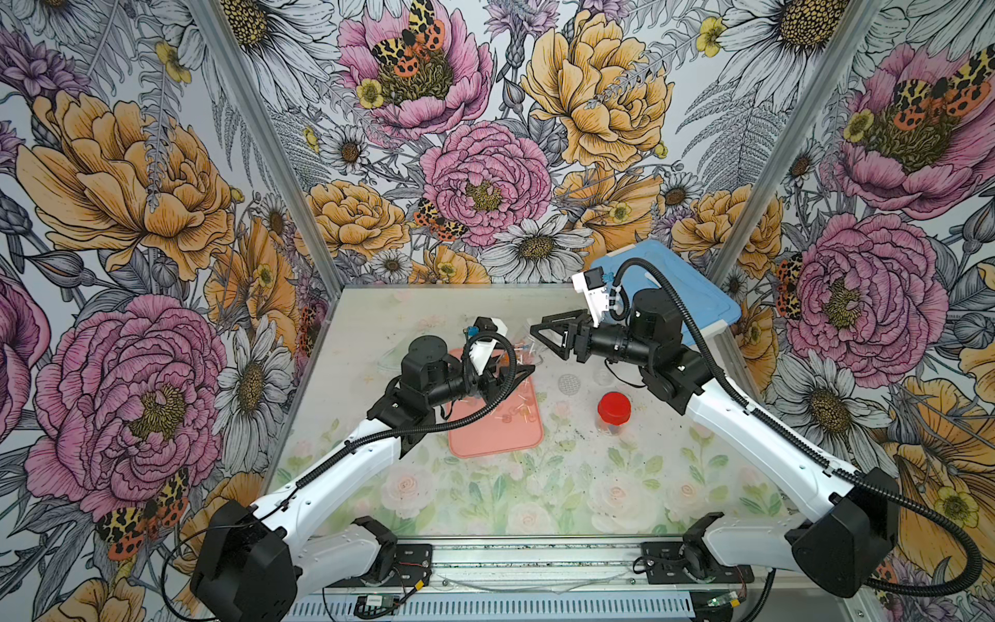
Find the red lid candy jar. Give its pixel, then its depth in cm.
(614, 408), 87.4 cm
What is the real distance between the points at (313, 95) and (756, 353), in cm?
124.8
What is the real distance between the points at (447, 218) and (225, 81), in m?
0.539
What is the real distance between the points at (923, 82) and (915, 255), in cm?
27.8
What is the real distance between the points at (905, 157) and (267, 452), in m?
1.395
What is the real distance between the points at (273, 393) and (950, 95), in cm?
139.2
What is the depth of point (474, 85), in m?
0.842
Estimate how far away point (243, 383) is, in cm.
84.2
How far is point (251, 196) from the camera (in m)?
0.874
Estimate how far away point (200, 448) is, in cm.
72.4
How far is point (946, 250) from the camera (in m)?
0.607
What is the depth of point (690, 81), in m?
0.841
